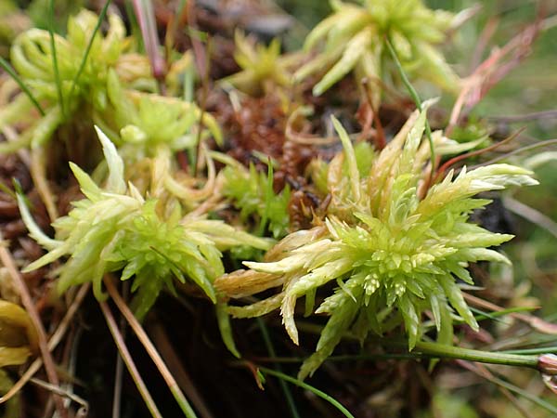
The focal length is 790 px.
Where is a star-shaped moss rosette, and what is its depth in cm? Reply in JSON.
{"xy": [382, 246], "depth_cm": 5.3}
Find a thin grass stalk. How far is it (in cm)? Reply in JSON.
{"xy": [415, 99], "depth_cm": 5.8}
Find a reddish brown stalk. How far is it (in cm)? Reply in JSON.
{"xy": [493, 71], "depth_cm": 7.6}
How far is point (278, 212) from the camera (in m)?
0.06
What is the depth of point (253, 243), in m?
0.06
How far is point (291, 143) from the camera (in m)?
0.07
